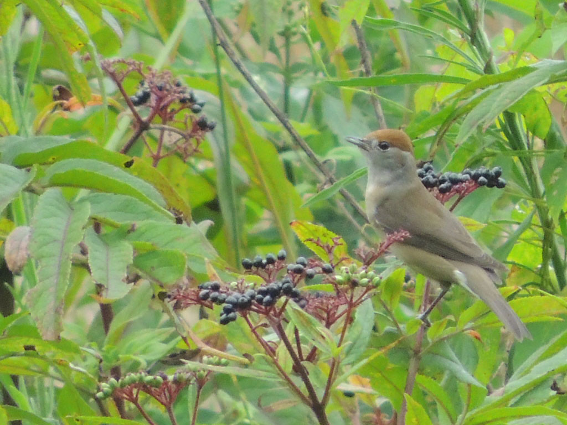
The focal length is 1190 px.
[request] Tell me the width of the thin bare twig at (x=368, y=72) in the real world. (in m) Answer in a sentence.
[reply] The real-world width of the thin bare twig at (x=368, y=72) is close to 0.004 m.
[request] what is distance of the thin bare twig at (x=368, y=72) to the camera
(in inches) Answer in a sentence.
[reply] The range from the camera to the thin bare twig at (x=368, y=72) is 25.7 in.
